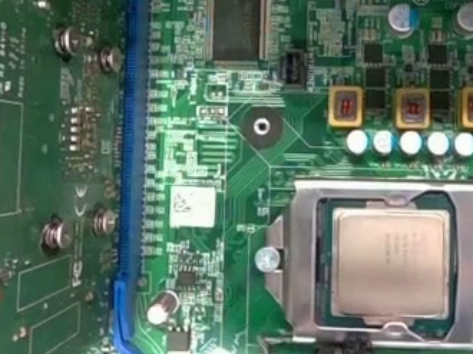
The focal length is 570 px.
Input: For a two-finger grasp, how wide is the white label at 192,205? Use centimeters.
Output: Approx. 1.3 centimeters
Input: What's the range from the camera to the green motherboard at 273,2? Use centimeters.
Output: Approx. 16.7 centimeters
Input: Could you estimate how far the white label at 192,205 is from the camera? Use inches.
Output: Approx. 6.5 inches
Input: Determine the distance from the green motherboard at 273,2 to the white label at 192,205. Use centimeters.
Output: Approx. 6.4 centimeters
